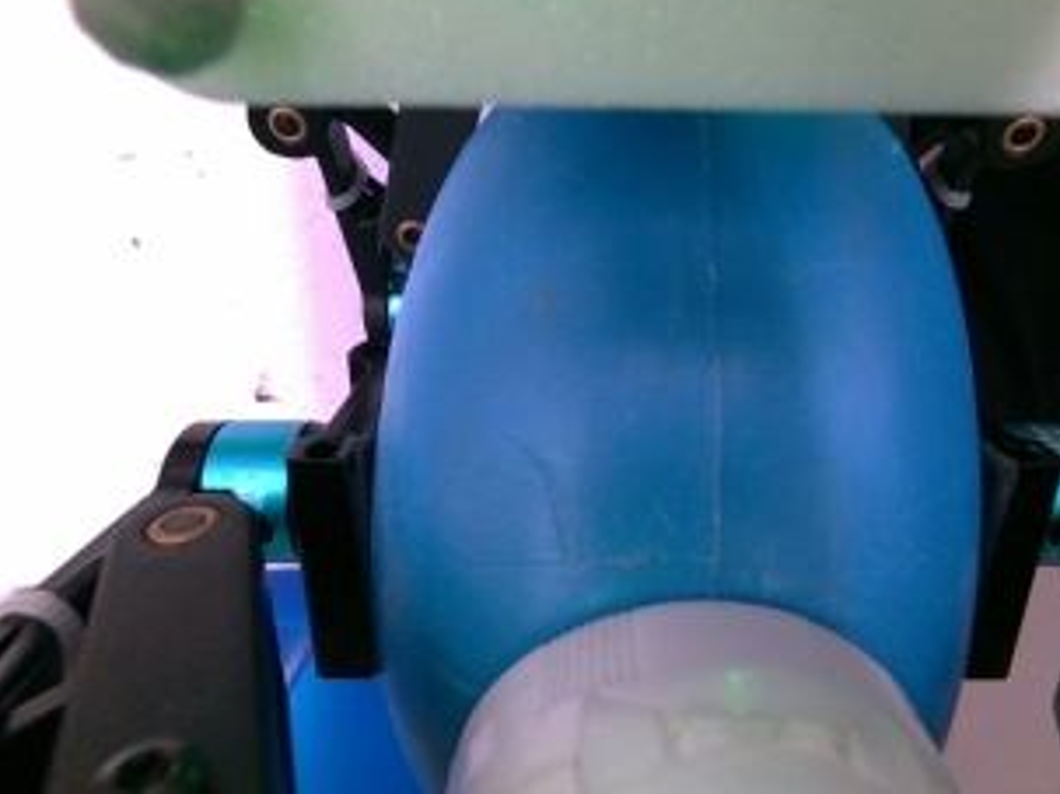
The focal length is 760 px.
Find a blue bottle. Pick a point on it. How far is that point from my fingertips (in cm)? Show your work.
Where the fingertips would meet: at (635, 424), depth: about 11.4 cm
Blue bottle: at (680, 417), depth: about 6.4 cm
Forward = object depth - fingertip depth = 6.4 - 11.4 = -5.0 cm
Right of the fingertips: about 0.0 cm
Down from the fingertips: about -0.4 cm
Distance = sqrt(forward^2 + right^2 + down^2) = sqrt((-5.0)^2 + 0.0^2 + (-0.4)^2) = 5.0 cm
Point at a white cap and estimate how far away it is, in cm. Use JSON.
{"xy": [697, 697], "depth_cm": 5.3}
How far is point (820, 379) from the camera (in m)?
0.065
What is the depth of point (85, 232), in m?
0.291
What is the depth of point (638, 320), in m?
0.066
